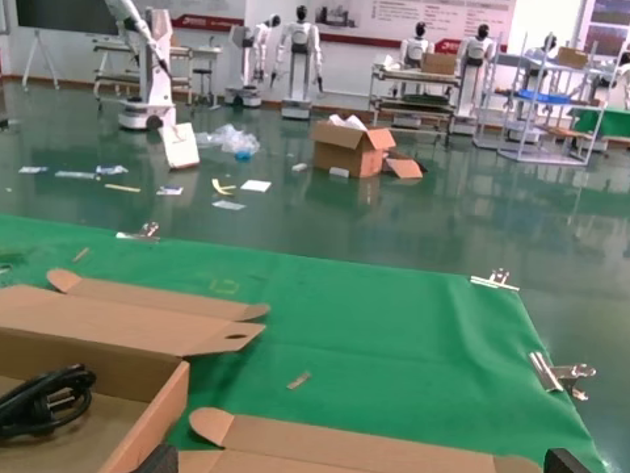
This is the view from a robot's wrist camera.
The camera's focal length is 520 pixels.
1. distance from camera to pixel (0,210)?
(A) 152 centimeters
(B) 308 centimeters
B
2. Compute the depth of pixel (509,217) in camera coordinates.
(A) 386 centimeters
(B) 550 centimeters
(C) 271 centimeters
A
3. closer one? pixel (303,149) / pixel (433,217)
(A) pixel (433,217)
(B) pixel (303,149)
A
